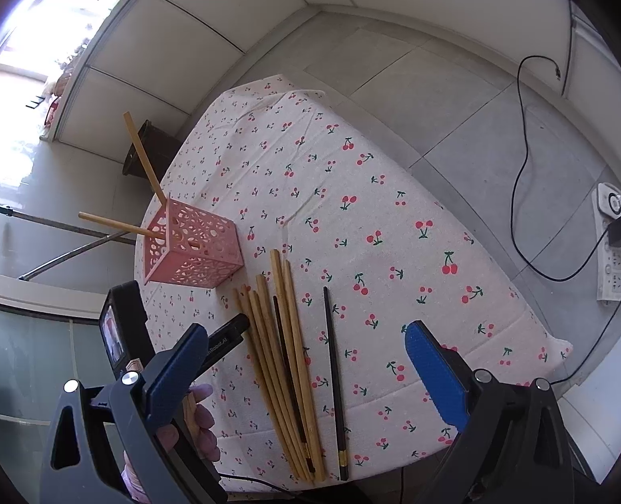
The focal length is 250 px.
In camera coordinates, the point at [301, 170] has a depth of 26 centimeters.
The estimated depth of the point at [206, 129] from the camera is 42 centimeters.
From the viewpoint of this photo, the point at [465, 233] is 17 centimeters away.
Between the point at [241, 313] and the point at [438, 228], the one that comes first in depth is the point at [438, 228].
Measured from the camera, the point at [337, 287] is 22 centimeters away.
